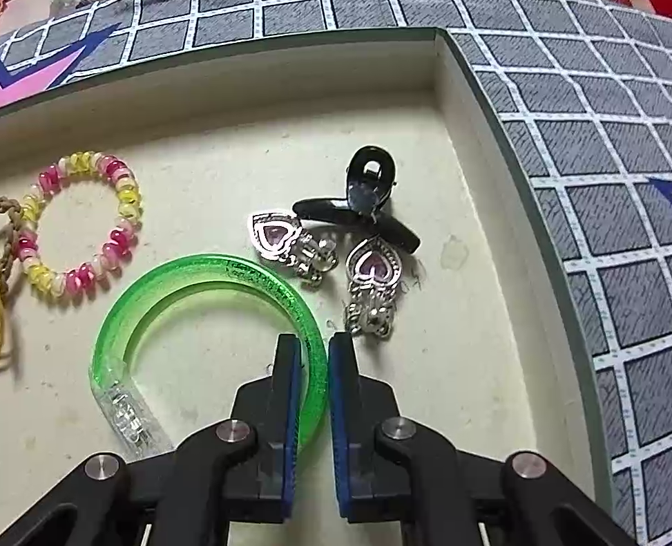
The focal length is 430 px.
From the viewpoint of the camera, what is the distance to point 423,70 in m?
0.17

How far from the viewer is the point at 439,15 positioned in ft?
0.71

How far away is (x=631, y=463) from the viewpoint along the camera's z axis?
11.6 cm

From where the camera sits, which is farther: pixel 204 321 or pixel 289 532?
pixel 204 321

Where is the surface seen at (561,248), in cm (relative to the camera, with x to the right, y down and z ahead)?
(9.0, -0.8, 15.2)

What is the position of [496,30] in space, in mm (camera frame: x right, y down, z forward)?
(100, -144, 214)

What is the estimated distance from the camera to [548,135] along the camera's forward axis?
0.18m

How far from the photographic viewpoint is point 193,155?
0.551 feet

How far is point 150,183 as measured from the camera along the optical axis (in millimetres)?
162

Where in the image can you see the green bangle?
(197, 274)

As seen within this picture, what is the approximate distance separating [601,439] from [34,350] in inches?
7.50

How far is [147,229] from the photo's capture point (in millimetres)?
153

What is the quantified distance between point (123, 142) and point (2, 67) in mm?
192

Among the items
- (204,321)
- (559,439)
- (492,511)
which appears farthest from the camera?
(204,321)

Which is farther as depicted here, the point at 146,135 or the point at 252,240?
the point at 146,135

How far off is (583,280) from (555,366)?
0.169 feet

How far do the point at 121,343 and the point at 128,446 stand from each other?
0.116 ft

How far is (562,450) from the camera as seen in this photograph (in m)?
0.11
